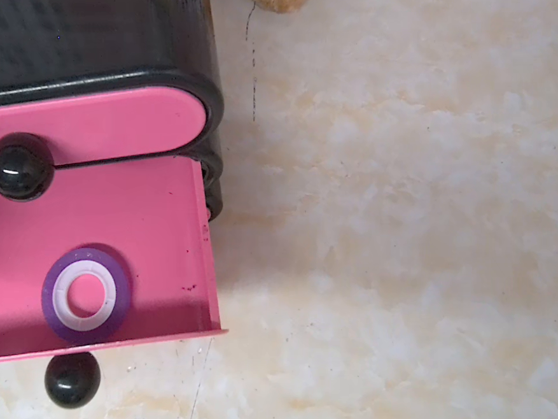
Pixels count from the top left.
[request] Depth to the point at (378, 412), please. A rough figure will do.
[reply] The range from the camera to the point at (378, 412) is 323 mm.
[request] Work out how far the point at (113, 283) is from the camera's viewpoint. A rough figure will do.
[reply] The point at (113, 283) has a depth from the camera of 247 mm.
[request] Tell me the distance from the camera to the point at (189, 130). A rough figure will do.
[reply] In this image, the depth of the point at (189, 130) is roughly 209 mm.
[request] Would the point at (404, 153) be more than 900 mm from the camera in this shot? True or false?
[reply] false
